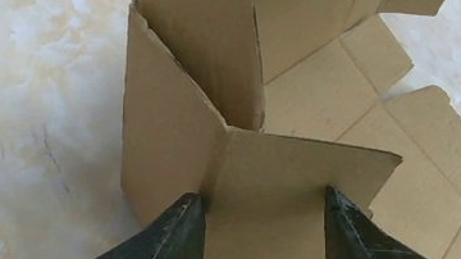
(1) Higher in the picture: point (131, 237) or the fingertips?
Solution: The fingertips.
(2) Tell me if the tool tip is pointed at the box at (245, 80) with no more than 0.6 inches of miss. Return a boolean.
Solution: False
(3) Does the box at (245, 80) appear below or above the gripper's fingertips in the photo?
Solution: Above.
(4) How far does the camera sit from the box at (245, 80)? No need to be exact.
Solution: Roughly 5 inches.
